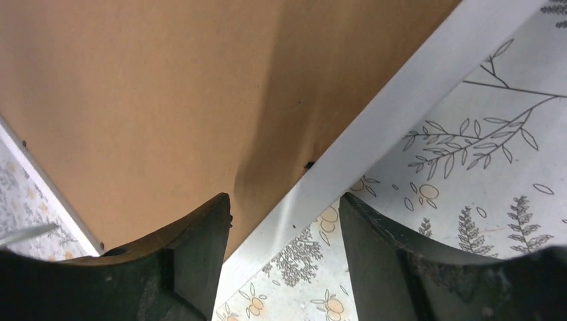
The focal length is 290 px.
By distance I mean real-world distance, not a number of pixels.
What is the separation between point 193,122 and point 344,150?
0.297ft

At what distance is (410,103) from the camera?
4.68 inches

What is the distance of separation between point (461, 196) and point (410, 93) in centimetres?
5.1

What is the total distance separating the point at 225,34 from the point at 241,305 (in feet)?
0.605

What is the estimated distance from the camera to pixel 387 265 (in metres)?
0.078

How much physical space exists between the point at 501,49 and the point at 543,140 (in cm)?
3.7

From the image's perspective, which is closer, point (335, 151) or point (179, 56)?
point (335, 151)

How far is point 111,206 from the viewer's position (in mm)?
227

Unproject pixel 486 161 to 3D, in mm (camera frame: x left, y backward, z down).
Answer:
(-82, -118, -1)

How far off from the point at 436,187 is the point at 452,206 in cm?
1.0

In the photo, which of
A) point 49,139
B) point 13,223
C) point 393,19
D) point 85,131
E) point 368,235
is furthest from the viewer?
point 13,223

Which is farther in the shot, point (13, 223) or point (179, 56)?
point (13, 223)

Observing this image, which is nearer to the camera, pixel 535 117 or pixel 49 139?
pixel 535 117

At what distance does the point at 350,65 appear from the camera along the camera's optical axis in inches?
4.95

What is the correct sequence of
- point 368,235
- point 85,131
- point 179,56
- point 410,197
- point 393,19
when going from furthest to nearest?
point 85,131 → point 179,56 → point 410,197 → point 393,19 → point 368,235

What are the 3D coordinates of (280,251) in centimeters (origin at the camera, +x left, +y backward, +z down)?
(0.4, -18.3, 5.6)

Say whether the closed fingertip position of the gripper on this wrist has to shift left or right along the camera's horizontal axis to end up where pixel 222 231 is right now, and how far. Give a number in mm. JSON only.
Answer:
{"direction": "left", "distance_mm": 28}

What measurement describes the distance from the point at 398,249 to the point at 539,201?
0.080 meters

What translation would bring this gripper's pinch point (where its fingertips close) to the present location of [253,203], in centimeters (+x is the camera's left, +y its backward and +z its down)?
(1.8, -1.7, 0.5)

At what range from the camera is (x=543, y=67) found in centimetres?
10.3

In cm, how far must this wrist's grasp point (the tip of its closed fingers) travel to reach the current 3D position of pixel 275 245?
3.5

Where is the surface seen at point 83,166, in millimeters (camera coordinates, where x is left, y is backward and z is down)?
(164, -231, 2)

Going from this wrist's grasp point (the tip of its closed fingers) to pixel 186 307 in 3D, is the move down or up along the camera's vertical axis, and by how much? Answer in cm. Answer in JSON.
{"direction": "down", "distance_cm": 2.4}

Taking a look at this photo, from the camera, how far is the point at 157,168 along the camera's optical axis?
193 millimetres

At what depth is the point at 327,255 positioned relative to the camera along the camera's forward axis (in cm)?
16.7

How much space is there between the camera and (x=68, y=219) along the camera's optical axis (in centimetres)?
26.1

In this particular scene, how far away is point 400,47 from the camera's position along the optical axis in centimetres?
11.5
